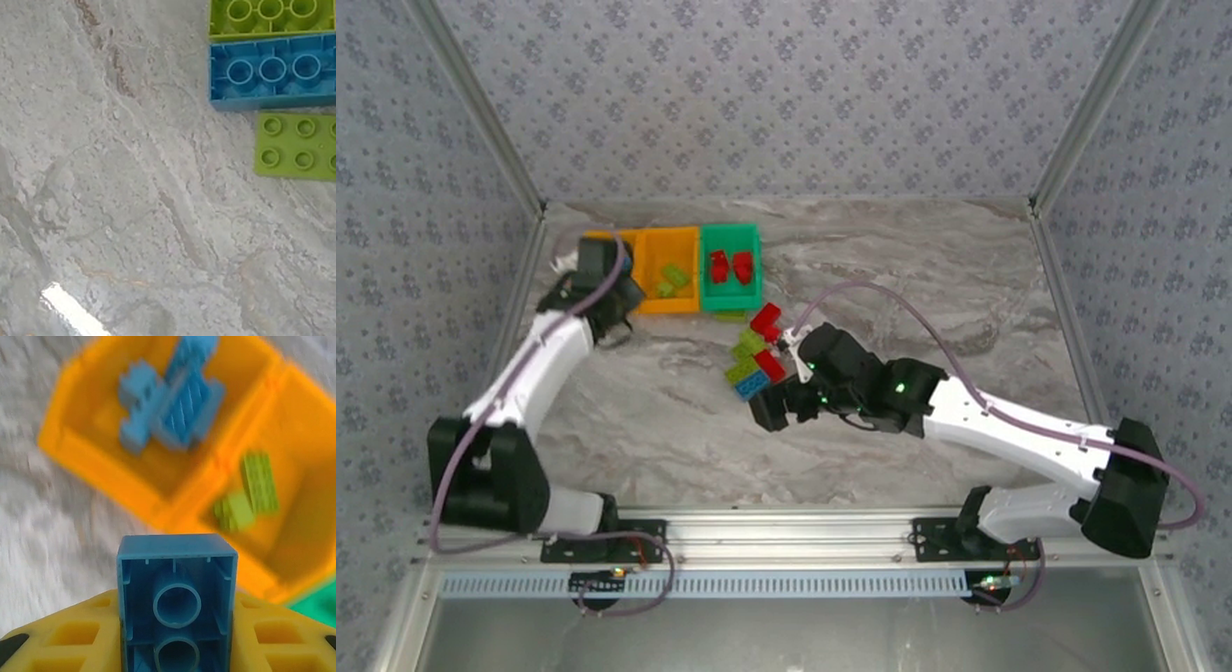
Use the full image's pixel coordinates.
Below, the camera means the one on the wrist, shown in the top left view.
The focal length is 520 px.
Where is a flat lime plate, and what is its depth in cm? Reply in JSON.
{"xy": [327, 148], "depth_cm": 24.9}
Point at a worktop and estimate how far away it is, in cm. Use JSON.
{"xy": [16, 65], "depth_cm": 33.6}
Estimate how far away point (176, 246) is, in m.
0.272
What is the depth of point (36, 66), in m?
0.330
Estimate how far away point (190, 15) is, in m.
0.303
